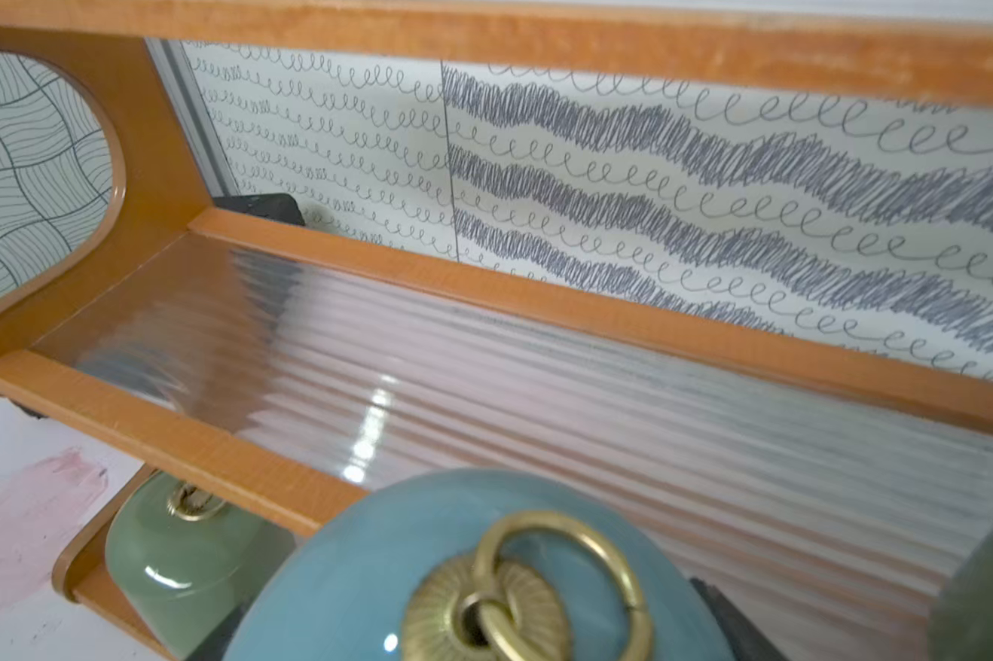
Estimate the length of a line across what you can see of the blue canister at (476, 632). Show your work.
True span: about 6.8 cm
Edges: (236, 632), (720, 632)
Span in the image = 720 - 236 = 484 px
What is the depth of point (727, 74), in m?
0.078
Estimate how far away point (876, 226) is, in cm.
27.3
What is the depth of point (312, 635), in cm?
6.5
